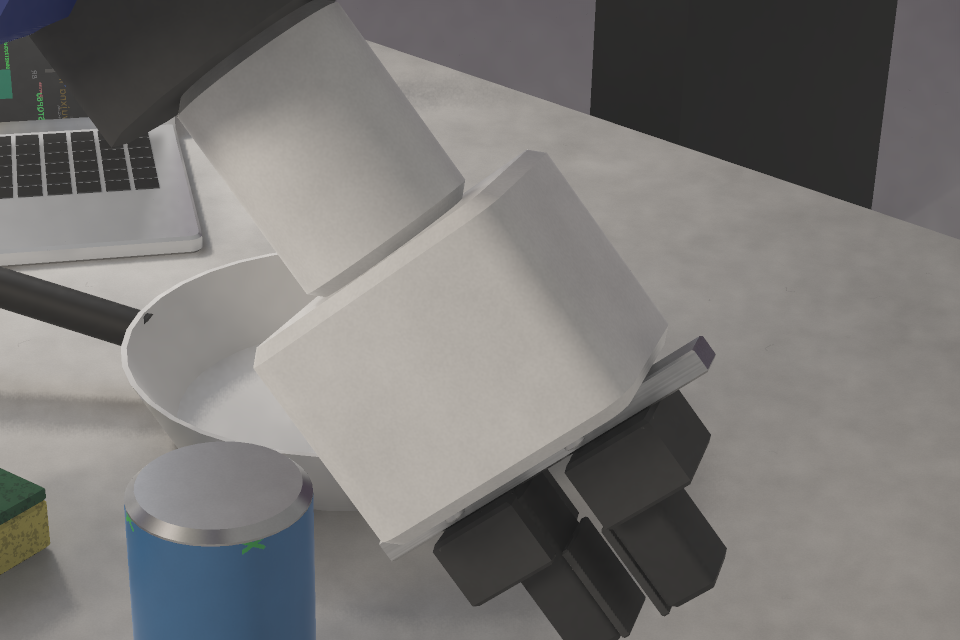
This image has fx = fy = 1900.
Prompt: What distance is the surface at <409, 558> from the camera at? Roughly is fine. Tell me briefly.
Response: Depth: 90 cm.

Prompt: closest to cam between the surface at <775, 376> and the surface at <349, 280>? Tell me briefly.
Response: Closer: the surface at <349, 280>

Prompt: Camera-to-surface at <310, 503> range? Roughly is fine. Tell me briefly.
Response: Around 74 cm.

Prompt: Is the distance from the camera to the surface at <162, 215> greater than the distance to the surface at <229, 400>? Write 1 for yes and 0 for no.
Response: 1

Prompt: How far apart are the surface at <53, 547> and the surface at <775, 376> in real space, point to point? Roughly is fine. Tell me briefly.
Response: Around 41 cm.

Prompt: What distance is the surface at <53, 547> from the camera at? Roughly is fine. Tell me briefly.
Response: Looks like 90 cm.

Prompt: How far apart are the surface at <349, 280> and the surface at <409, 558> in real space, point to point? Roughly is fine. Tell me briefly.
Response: Roughly 50 cm.

